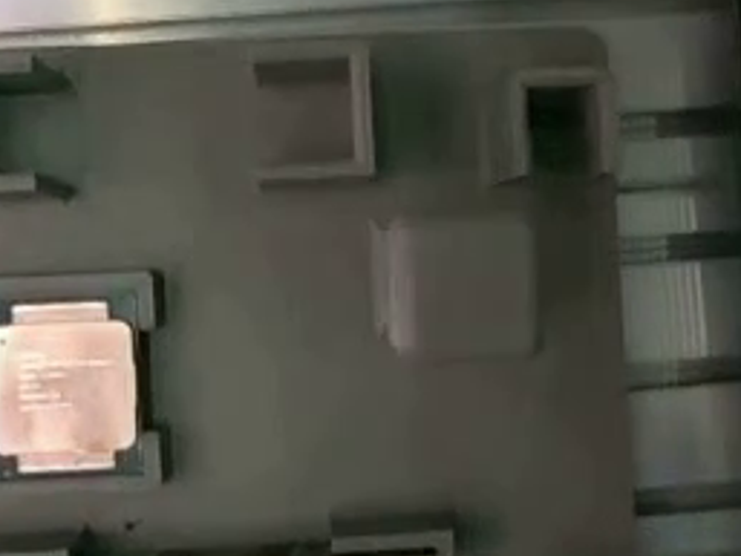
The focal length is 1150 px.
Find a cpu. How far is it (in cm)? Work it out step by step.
Position in the image: (59, 384)
Edge pixels: (59, 304), (66, 471)
Size in pixels = √((66 − 59)² + (471 − 304)²) = 167 px
Actual size ≈ 4.9 cm
Depth = focal length × actual size / size in pixels = 1150 × 4.9 / 167 = 33.7 cm
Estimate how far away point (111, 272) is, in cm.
34.0
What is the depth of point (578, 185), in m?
0.356
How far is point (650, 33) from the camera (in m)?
0.365
